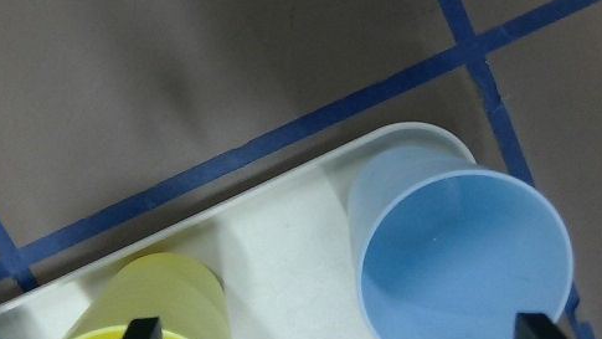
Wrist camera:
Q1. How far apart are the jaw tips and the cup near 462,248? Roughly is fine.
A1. 12cm

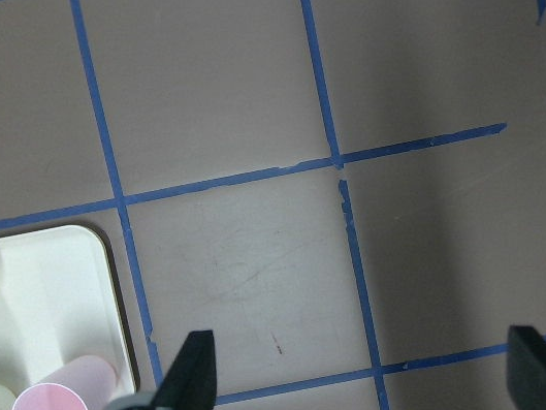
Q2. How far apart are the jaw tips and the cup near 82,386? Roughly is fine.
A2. 42cm

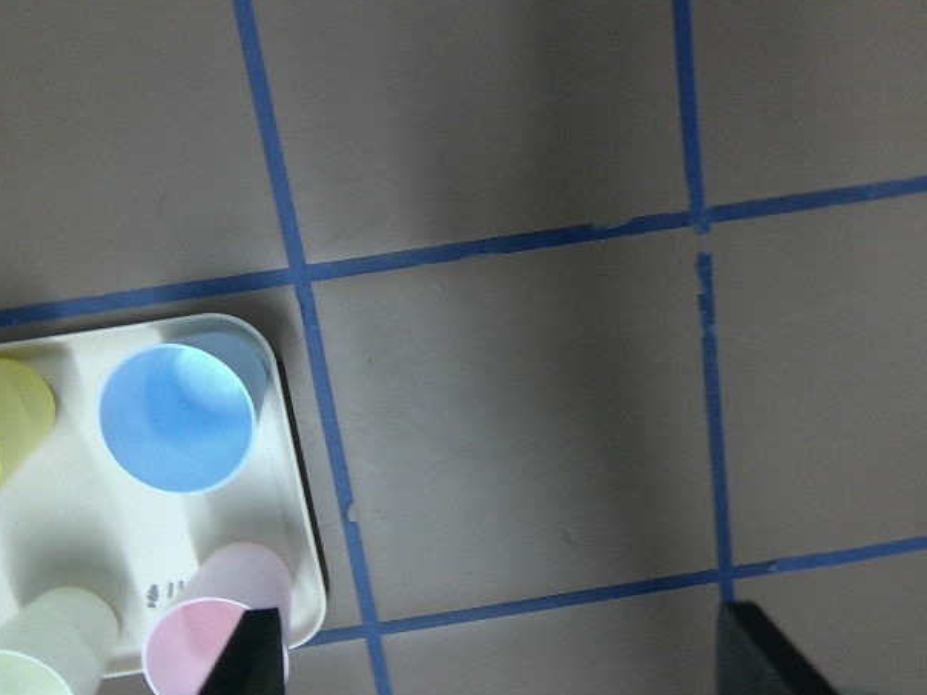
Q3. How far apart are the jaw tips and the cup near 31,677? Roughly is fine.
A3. 34cm

